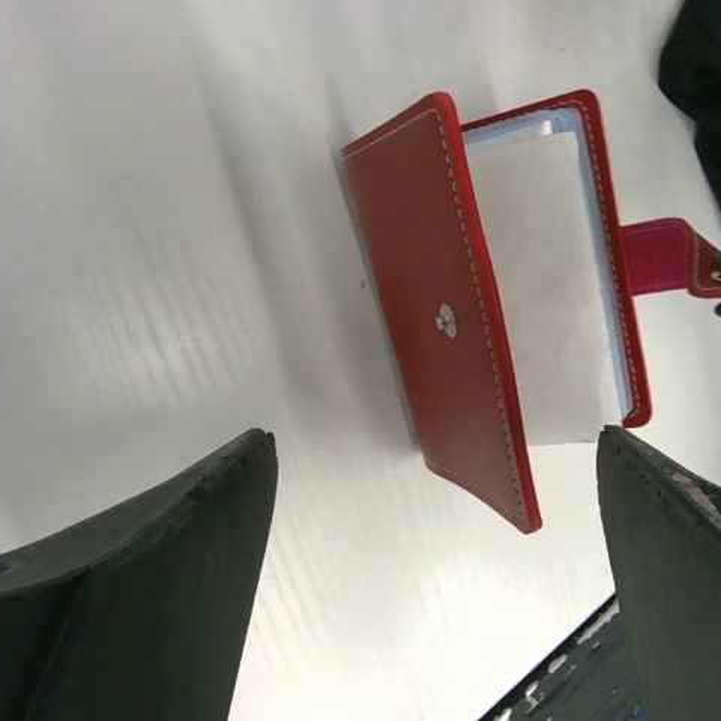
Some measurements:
jaw tip to the red card holder near (x=412, y=226) distance = 6 cm.
gripper approach offset of the plain metal snap stud near (x=445, y=317) = 4 cm.
